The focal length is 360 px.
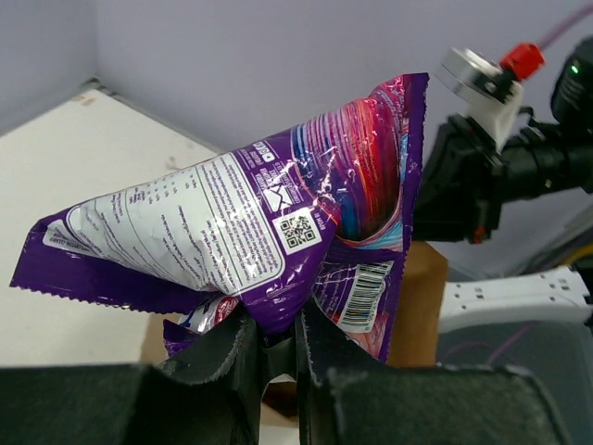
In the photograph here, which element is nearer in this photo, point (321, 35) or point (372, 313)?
point (372, 313)

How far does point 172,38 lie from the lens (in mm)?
709

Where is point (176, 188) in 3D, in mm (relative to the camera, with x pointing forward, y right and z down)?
(117, -41, -12)

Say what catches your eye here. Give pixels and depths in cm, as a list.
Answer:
- white power strip [519, 297]: 47.8 cm
- bag [422, 297]: 34.9 cm
- packet [250, 232]: 11.0 cm

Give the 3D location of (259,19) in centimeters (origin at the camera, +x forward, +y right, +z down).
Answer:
(63.7, -7.6, -36.7)

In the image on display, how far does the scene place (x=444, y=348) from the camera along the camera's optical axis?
66.6cm

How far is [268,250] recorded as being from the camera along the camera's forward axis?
0.109 metres

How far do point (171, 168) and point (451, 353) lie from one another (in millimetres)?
640

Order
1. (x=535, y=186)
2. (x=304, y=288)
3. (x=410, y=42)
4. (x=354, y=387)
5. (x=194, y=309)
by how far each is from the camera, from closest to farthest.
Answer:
1. (x=354, y=387)
2. (x=304, y=288)
3. (x=194, y=309)
4. (x=535, y=186)
5. (x=410, y=42)

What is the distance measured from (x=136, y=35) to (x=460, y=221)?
73.4 centimetres

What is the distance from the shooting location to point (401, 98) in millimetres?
135

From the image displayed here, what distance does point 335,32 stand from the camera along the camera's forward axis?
0.614 metres

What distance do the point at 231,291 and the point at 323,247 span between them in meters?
0.031

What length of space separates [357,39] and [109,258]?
0.609m

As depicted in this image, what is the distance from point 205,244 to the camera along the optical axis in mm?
110

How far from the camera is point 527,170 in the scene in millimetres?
288

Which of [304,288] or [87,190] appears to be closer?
[304,288]

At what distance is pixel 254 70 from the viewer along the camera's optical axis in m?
0.701
